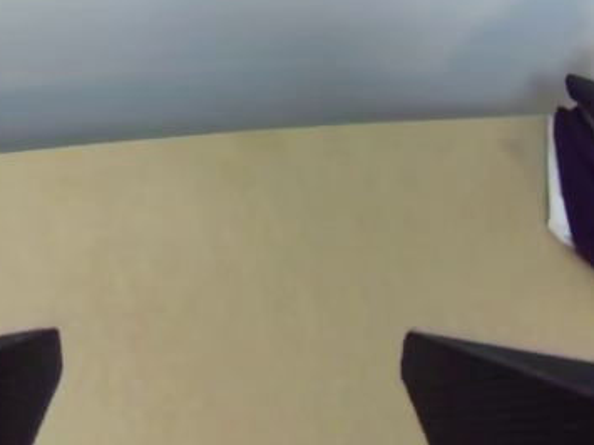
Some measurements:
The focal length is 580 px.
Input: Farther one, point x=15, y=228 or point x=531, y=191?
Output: point x=531, y=191
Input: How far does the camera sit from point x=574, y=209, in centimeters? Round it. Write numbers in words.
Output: fifty-nine centimetres
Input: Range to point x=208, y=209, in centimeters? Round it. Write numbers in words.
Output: forty-six centimetres
